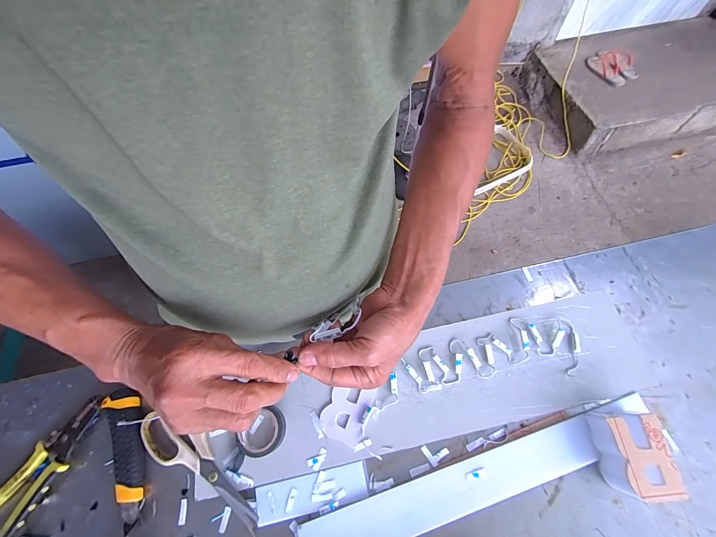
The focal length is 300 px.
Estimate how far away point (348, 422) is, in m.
0.40
